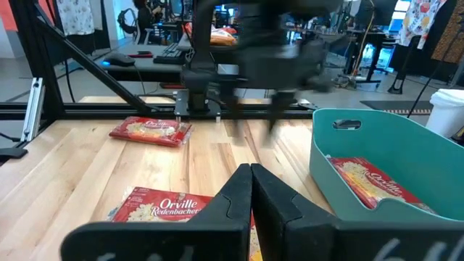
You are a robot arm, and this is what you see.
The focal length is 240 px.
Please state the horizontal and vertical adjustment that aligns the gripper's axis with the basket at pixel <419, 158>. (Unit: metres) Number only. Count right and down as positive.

(0.310, 0.125)

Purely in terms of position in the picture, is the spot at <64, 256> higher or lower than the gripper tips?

Lower.

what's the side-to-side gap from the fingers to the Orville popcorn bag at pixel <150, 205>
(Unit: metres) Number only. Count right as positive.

-0.128

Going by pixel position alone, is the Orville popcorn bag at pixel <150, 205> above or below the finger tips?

Below.

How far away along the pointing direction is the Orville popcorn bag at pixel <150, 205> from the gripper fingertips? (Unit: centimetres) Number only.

18.8

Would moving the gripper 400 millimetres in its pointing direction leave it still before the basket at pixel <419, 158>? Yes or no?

No.

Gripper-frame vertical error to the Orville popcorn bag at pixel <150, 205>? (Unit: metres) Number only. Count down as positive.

0.167

